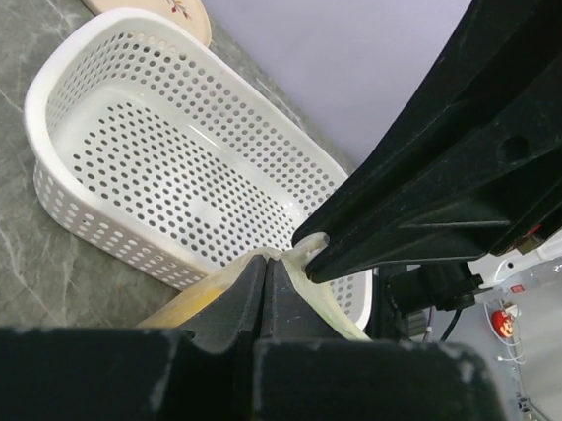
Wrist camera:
Operator: Please tell me whether the surface at (16,213) or the surface at (367,38) is farther from the camera.
Robot: the surface at (367,38)
Operator: Please tell me whether the surface at (559,159) or the surface at (17,332) is farther from the camera.
Robot: the surface at (559,159)
Operator: Please tell me whether the surface at (547,313) or the surface at (140,148) is farther from the camera.
Robot: the surface at (547,313)
Operator: how far is the surface at (367,38) from the surface at (362,90) in real life
In m, please.
Robot: 0.090 m
Operator: How far is the surface at (362,90) from me, looking through this camera (m)?
Robot: 0.699 m
Operator: Checking: how far is the surface at (140,148) from the surface at (16,213) (m)?
Robot: 0.136 m
Operator: distance from the surface at (547,313) to the surface at (17,332) (m)?
Robot: 1.399 m
